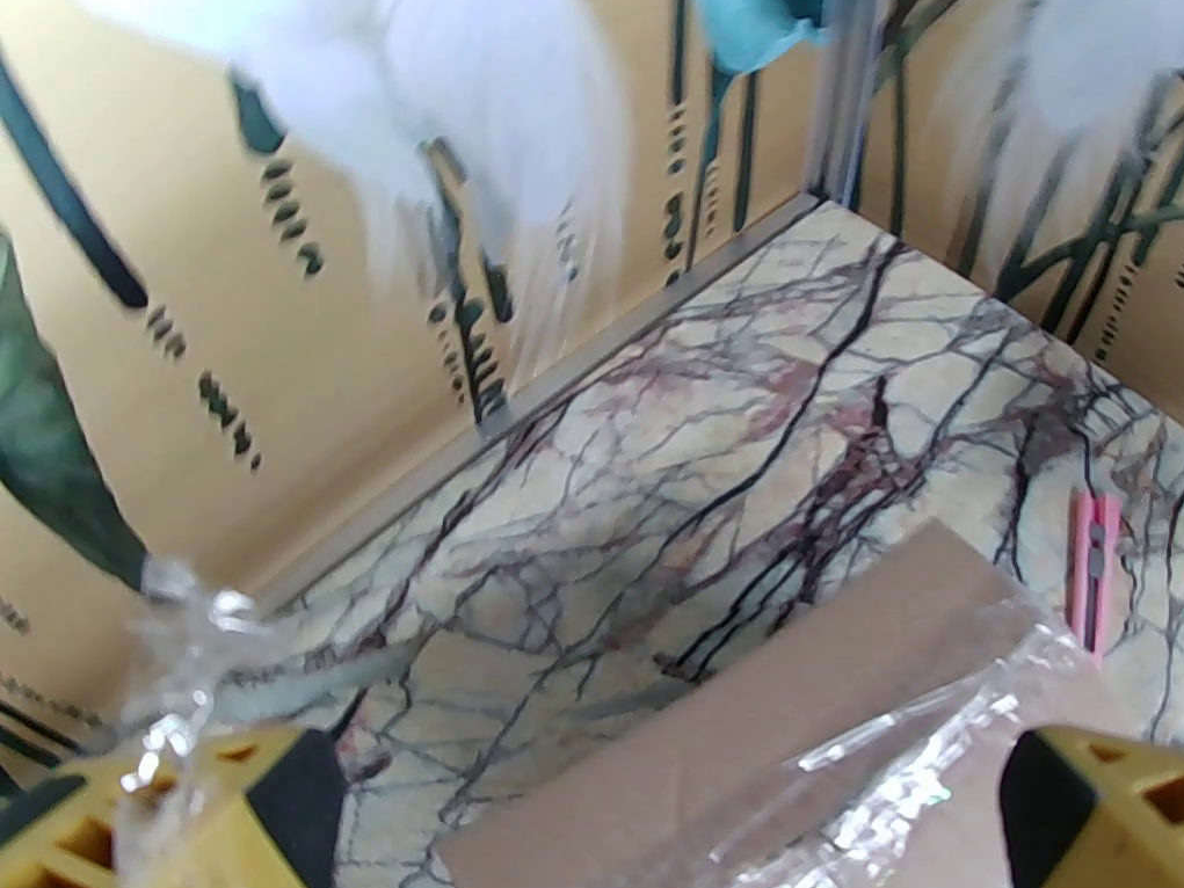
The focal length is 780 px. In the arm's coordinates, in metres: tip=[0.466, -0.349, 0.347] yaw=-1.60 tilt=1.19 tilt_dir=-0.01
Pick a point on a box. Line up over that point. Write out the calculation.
Box: pixel (785, 837)
Where the gripper would land: (661, 872)
Error right in the picture ≈ 0.041 m
Error up in the picture ≈ 0.010 m
Picture right, in the arm's axes = (cos(yaw), sin(yaw)) = (cos(-1.60), sin(-1.60)) = (-0.029, -1.000)
Picture up, in the arm's axes = (-sin(yaw), cos(yaw)) = (1.000, -0.029)
Move = error right × picture right + error up × picture up = 0.041 × (-0.029, -1.000) + 0.010 × (1.000, -0.029) = (0.009, -0.041) m
Goal = tip + move = (0.466, -0.349) + (0.009, -0.041) = (0.475, -0.390) m
Length of the move = √(0.009² + (-0.041)²) = 0.042 m
Lined up before moving (within 0.02 m)? 0.042 ≥ 0.02, so no
